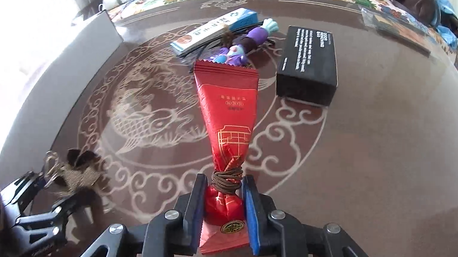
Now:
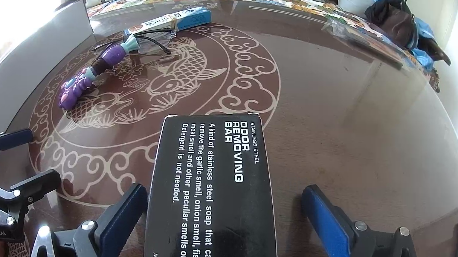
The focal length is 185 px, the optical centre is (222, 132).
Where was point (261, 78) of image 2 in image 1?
hidden
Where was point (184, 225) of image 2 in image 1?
hidden
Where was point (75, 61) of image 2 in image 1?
[112, 74]
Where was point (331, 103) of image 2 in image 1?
[371, 106]
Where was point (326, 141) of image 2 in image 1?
[368, 146]
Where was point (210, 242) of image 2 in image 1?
hidden
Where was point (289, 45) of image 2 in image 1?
hidden
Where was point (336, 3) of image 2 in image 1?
out of view
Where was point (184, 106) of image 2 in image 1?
hidden
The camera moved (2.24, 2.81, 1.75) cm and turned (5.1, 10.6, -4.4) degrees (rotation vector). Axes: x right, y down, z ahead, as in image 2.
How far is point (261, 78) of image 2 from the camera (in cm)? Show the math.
Match in image 1: hidden, so can't triangulate
Estimated depth: about 18.2 cm
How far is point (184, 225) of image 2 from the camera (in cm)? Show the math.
Match in image 1: hidden, so can't triangulate
Estimated depth: about 7.1 cm
